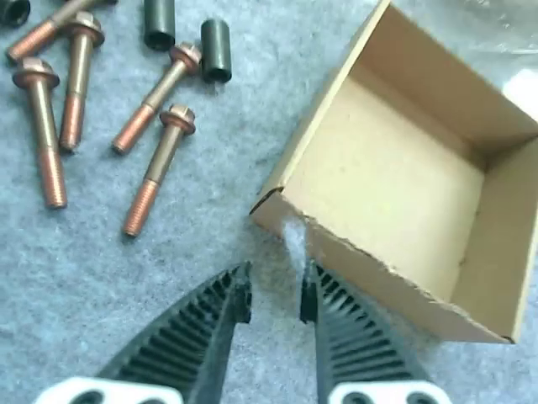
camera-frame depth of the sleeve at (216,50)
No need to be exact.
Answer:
9 in.
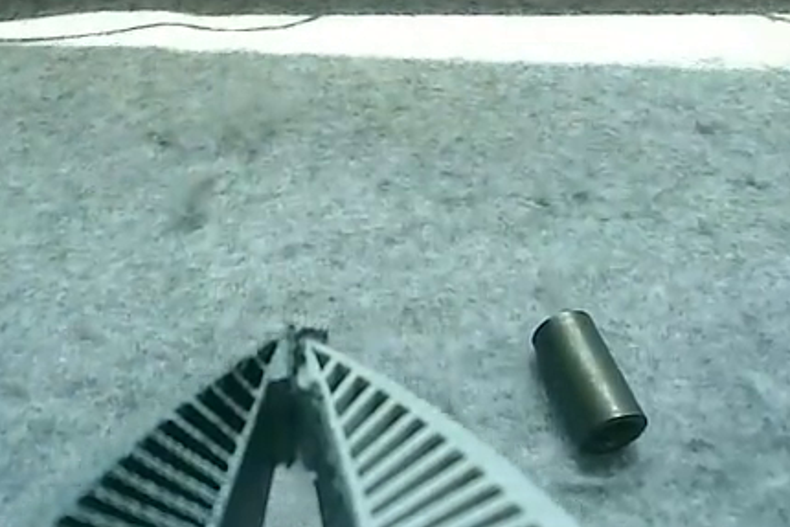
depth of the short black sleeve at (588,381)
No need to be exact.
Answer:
8 in.
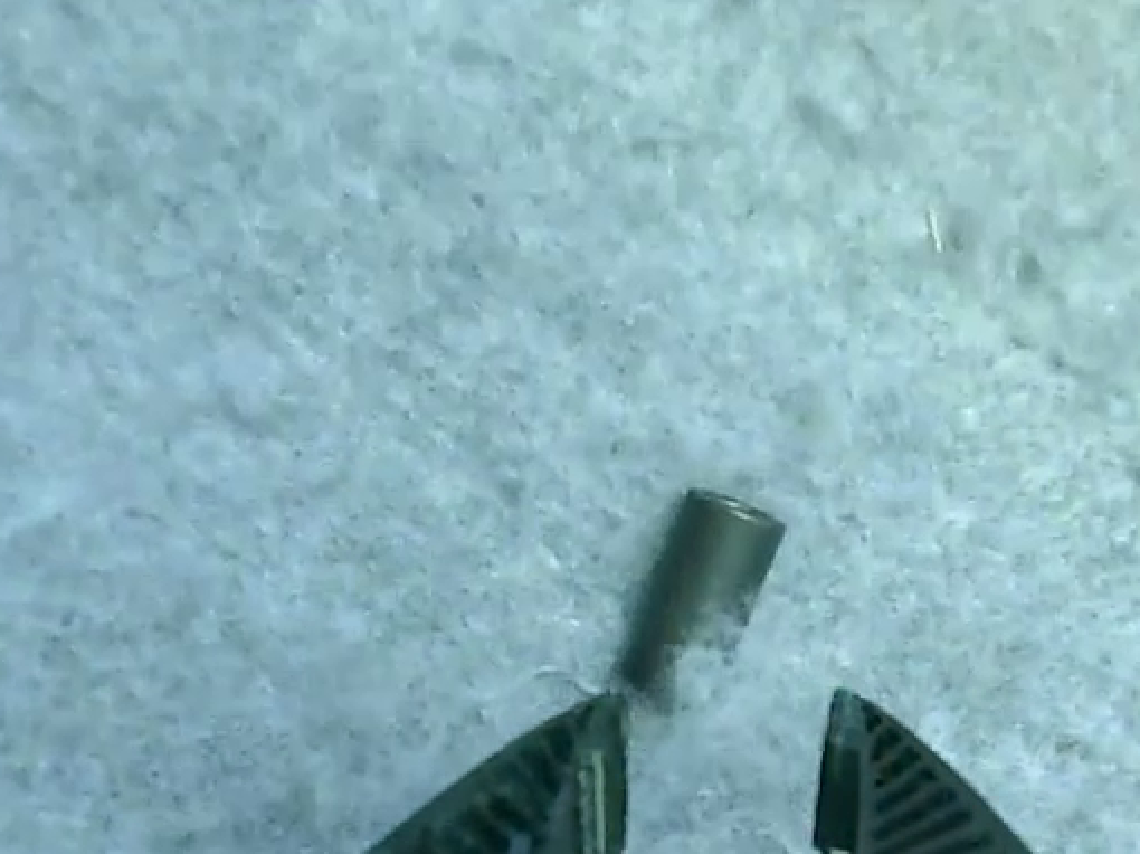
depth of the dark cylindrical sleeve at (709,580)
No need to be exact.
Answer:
7 in.
